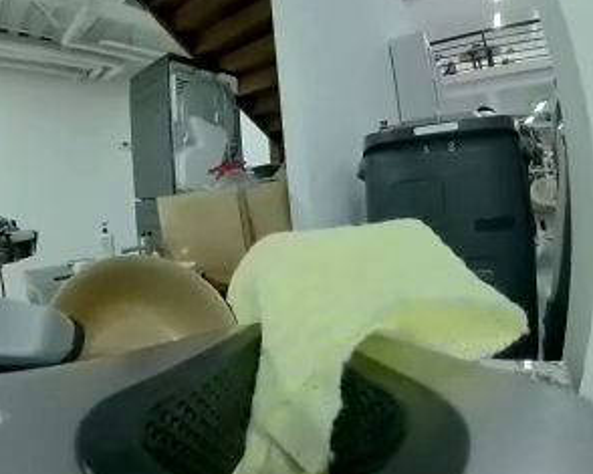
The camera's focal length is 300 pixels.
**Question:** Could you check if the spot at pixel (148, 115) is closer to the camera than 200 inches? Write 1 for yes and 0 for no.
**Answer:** 1

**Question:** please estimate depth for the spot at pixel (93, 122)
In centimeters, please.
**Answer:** 265.7 centimeters.

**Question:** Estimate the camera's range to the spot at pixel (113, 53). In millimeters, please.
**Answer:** 2299 millimeters.

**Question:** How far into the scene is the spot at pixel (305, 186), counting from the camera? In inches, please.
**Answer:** 41.0 inches.

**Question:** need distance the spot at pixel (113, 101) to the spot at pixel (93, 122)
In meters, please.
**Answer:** 0.344 meters.

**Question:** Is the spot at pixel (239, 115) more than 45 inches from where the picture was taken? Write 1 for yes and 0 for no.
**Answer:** 1

